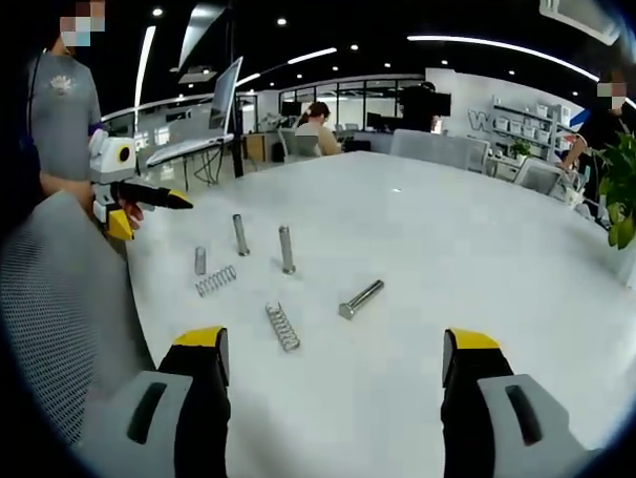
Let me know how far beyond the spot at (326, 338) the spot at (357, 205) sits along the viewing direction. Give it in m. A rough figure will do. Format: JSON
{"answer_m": 0.27}
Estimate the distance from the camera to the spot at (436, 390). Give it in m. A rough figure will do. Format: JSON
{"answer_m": 0.12}
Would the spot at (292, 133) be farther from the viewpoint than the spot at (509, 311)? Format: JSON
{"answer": true}
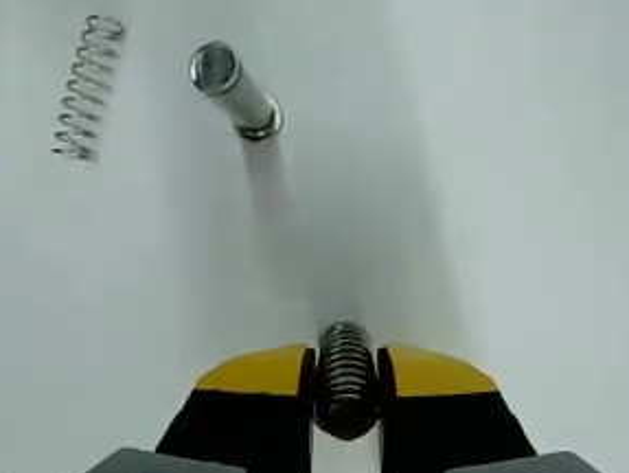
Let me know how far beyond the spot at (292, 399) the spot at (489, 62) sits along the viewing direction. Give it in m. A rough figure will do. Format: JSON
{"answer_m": 0.06}
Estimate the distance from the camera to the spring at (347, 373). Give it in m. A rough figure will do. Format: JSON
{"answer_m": 0.11}
